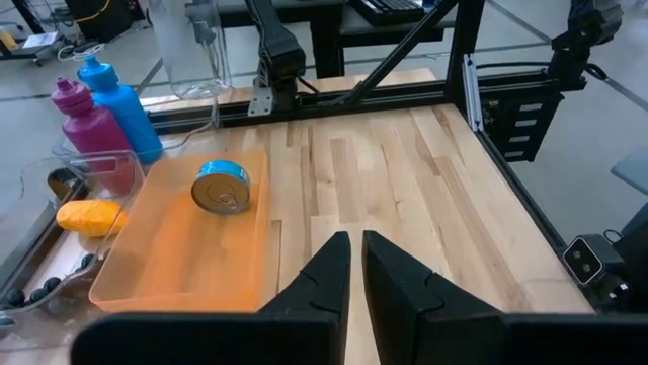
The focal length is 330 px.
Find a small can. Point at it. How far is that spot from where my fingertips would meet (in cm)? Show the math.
Where the fingertips would meet: at (357, 243), depth ~ 11.0 cm
Small can: at (221, 184), depth ~ 48.1 cm
Ahead = object depth - fingertip depth = 48.1 - 11.0 = 37.1 cm
Right of the fingertips ~ -16.5 cm
Down from the fingertips ~ -2.1 cm
Total distance = sqrt(ahead**2 + right**2 + down**2) = sqrt(37.1**2 + (-16.5)**2 + (-2.1)**2) = 40.7 cm
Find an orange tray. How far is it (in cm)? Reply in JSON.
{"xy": [185, 260], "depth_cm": 46.5}
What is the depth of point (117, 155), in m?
0.499
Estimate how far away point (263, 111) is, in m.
0.706
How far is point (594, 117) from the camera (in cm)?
203.9
